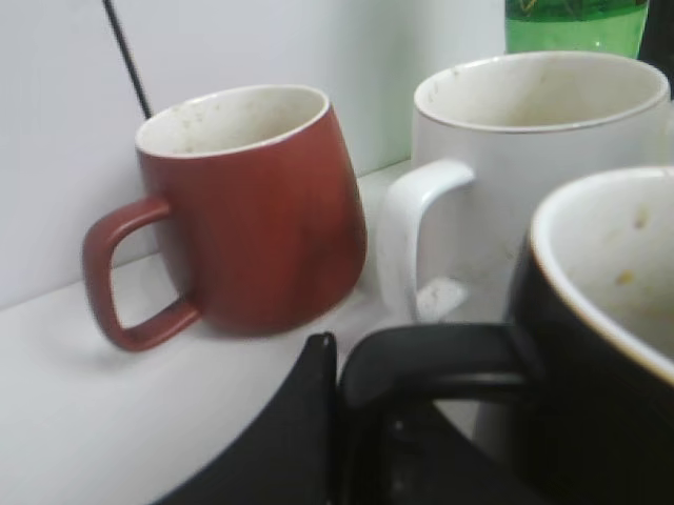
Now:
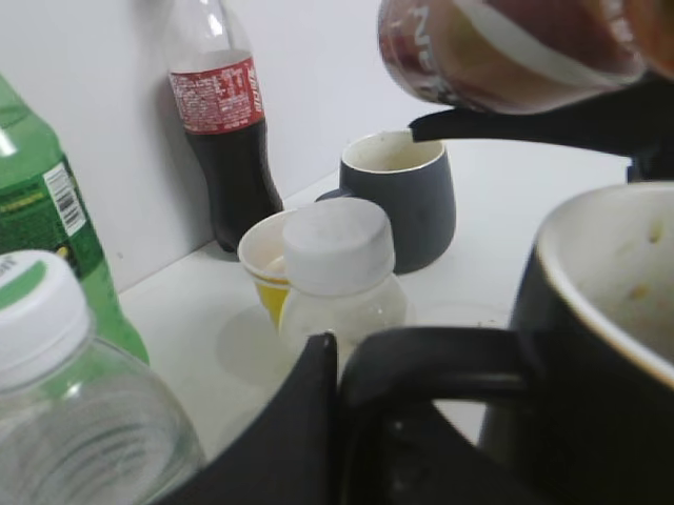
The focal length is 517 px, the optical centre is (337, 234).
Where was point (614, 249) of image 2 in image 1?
moved
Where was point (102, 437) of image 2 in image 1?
out of view
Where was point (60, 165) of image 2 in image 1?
out of view
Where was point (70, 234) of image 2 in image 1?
out of view
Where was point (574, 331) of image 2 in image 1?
on the gripper
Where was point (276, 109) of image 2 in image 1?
out of view
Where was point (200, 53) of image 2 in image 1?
out of view
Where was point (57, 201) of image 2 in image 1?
out of view
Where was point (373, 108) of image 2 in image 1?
out of view
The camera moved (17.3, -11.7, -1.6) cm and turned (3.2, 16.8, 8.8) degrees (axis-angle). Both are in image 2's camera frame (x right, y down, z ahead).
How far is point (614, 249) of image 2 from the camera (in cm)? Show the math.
Match in image 1: it moved, so can't triangulate
Estimated depth ≈ 11.0 cm
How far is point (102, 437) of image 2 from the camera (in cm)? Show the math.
Match in image 1: out of view, so can't triangulate
Estimated depth ≈ 13.7 cm
